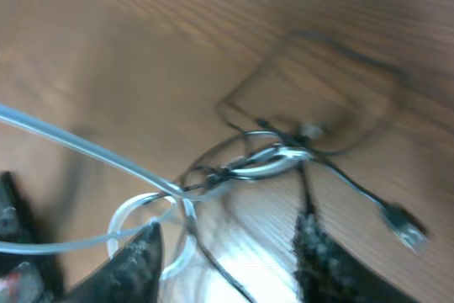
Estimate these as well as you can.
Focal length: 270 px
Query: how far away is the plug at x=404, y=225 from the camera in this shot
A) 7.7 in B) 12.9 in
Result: A)
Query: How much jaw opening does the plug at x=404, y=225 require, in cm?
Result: 1.7 cm.
